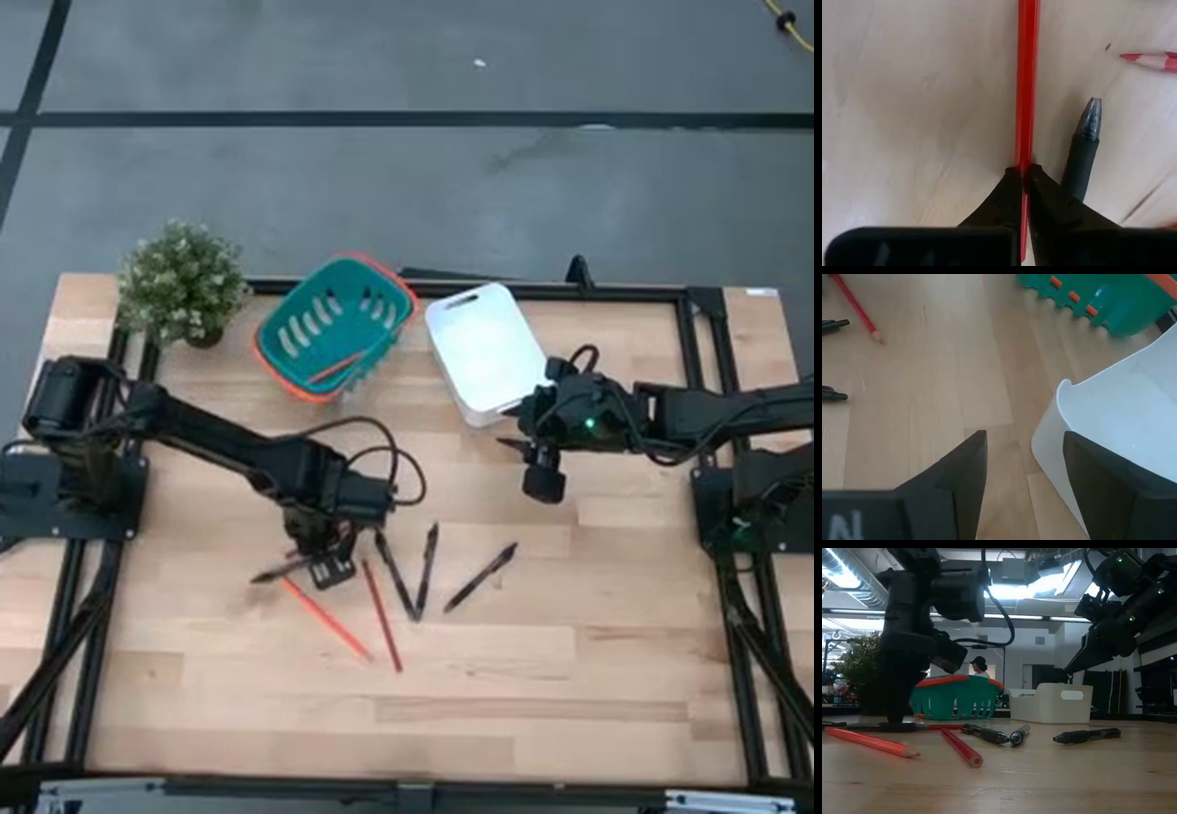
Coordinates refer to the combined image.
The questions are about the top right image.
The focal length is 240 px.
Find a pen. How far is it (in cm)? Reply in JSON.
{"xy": [1083, 148], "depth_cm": 9.4}
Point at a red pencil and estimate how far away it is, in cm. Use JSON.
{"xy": [1026, 81], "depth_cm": 8.5}
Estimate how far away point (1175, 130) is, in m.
0.097
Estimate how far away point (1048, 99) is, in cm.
8.9
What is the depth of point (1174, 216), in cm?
11.7
